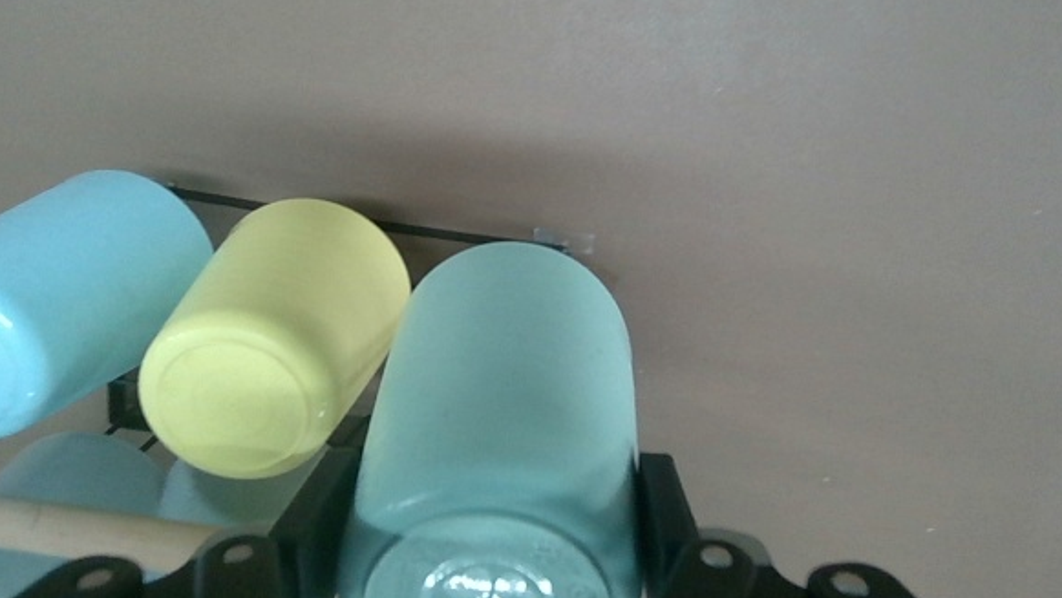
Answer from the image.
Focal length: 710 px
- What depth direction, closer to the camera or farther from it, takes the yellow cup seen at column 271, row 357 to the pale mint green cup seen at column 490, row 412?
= closer
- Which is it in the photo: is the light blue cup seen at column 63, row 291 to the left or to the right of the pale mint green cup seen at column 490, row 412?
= left
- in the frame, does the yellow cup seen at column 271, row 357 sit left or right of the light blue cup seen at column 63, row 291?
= right
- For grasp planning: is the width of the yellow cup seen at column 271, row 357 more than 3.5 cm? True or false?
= true
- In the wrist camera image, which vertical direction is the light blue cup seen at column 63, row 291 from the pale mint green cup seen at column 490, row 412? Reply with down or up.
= up
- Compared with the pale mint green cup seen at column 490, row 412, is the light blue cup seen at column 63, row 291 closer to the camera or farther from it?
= farther
